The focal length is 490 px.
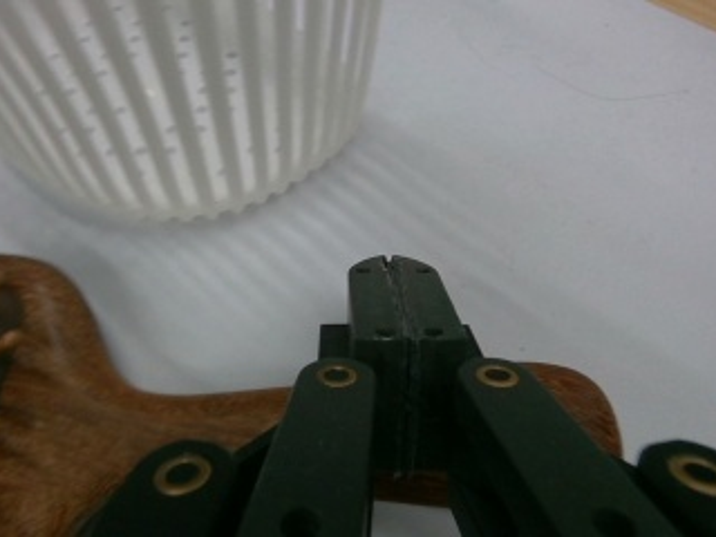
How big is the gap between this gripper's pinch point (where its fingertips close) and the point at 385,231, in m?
0.03

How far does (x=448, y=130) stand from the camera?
159 mm

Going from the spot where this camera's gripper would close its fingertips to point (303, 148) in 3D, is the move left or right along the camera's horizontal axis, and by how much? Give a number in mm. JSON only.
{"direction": "left", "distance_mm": 20}

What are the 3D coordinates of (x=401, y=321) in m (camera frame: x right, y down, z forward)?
(0.007, 0.009, 0.080)

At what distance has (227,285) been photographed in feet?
0.42

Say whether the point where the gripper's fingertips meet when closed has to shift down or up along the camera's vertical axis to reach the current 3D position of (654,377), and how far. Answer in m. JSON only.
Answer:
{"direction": "down", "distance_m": 0.019}

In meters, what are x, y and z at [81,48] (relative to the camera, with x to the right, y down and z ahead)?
(-0.047, -0.038, 0.081)

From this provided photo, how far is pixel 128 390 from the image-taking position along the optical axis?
0.300 ft

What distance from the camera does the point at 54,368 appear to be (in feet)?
0.30

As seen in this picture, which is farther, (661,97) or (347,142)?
(661,97)

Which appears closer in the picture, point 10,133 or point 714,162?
point 10,133

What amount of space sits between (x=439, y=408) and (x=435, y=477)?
0.058ft

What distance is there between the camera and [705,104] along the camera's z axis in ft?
0.58

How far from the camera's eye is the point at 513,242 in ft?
0.46

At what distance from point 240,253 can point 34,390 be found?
0.06 metres

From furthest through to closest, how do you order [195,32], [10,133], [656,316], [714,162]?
[714,162] > [656,316] > [10,133] > [195,32]

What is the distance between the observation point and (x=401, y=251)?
0.14 m

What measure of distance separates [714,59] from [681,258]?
98 mm

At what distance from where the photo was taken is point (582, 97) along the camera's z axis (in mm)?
172

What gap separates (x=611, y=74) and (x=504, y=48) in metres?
0.04

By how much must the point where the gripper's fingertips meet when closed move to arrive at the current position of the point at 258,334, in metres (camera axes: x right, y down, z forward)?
(-0.032, 0.008, 0.009)

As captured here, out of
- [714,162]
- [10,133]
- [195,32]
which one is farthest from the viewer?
[714,162]

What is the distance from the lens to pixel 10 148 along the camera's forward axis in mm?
117

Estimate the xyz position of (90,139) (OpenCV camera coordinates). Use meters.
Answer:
(-0.057, -0.027, 0.101)

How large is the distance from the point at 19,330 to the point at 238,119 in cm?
6.1

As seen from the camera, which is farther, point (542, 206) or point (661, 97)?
point (661, 97)
